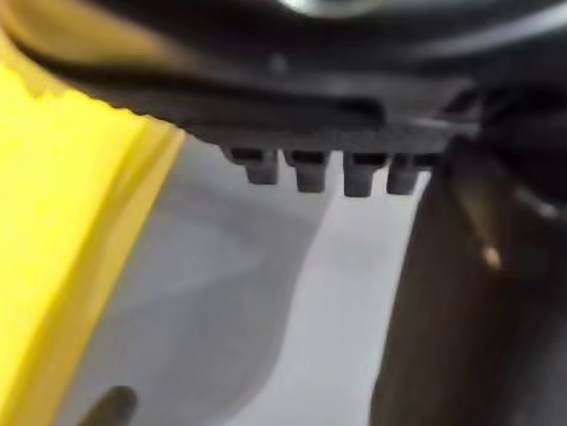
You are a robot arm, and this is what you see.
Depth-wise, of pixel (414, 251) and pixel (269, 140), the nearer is pixel (414, 251).
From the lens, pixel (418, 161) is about 10cm away.
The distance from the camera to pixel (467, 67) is 5cm.
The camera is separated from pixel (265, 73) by 6cm.
